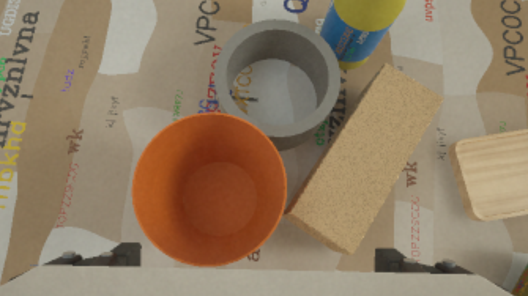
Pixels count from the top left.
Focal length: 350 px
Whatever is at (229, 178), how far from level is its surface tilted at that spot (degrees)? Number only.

0

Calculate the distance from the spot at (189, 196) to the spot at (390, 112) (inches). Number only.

6

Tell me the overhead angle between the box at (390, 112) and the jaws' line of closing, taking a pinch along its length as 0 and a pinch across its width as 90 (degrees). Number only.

57

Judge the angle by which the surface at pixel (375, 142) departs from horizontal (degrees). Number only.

0

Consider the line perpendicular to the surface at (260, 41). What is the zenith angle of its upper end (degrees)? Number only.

90

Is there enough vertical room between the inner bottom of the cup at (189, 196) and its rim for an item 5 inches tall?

no

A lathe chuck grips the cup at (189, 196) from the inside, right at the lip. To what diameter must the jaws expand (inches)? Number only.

3

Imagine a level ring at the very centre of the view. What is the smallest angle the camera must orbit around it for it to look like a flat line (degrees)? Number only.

77

